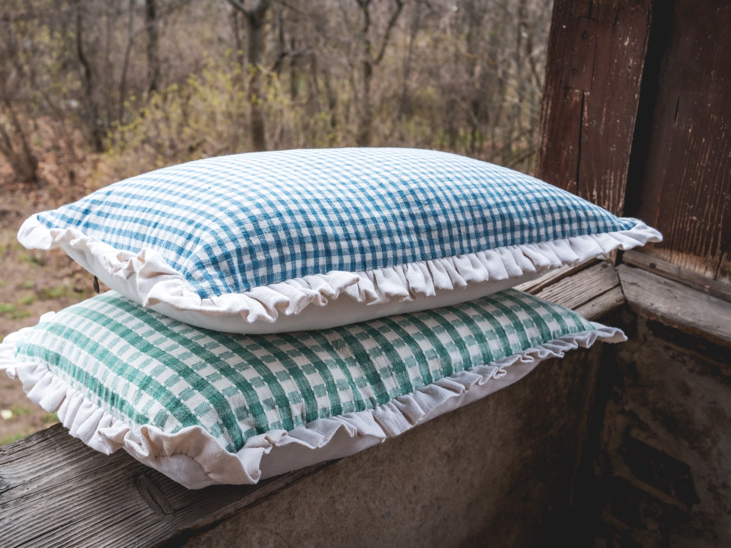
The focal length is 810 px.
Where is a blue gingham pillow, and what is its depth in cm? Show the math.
Position in the image: (324, 235)
Edges: (23, 240), (656, 231)
Size in the image = √((656 - 23)² + (240 - 231)²) = 633 px
Physical size ≈ 56.0 cm
Distance from the camera = focal length · physical size / size in the image = 810 · 56.0 / 633 = 71.7 cm
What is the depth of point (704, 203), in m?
0.999
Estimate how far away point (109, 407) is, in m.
0.654
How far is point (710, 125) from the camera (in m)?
0.968
